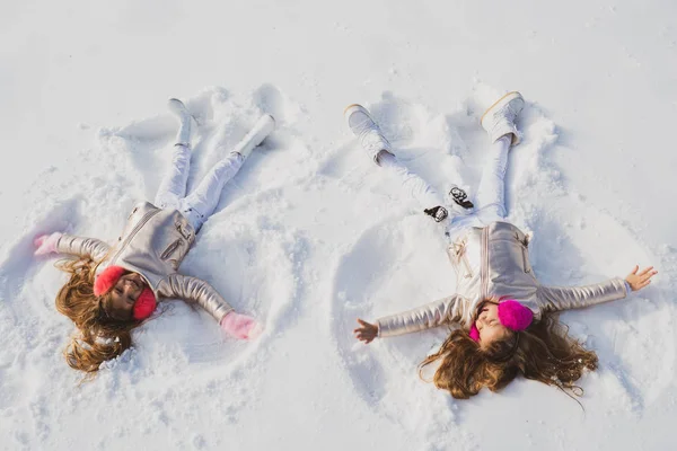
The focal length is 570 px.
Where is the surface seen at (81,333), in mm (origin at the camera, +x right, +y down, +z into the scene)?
(-1341, 563, 2988)

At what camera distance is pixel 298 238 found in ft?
10.7

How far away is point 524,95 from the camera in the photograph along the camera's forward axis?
3.86 m

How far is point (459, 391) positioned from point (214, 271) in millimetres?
1480

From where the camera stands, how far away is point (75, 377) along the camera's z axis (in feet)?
9.46

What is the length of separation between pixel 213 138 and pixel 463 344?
2103mm

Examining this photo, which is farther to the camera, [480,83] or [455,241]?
[480,83]

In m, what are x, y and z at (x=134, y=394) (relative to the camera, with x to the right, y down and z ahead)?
(-1.01, 0.84, 2.83)

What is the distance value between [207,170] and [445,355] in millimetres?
1898

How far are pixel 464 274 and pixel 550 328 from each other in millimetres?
509

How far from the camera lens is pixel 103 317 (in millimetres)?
2957

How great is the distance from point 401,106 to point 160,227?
5.86 feet

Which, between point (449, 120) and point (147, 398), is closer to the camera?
point (147, 398)

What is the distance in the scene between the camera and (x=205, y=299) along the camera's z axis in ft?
10.0

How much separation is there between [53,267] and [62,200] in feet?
1.43

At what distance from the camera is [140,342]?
9.86 ft

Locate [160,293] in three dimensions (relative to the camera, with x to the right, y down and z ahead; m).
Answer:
(-0.97, 0.37, 3.11)

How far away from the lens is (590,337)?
2.94 metres

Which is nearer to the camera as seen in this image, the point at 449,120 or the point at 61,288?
the point at 61,288

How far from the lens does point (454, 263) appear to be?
3180 mm

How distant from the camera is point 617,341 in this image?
2.93 meters
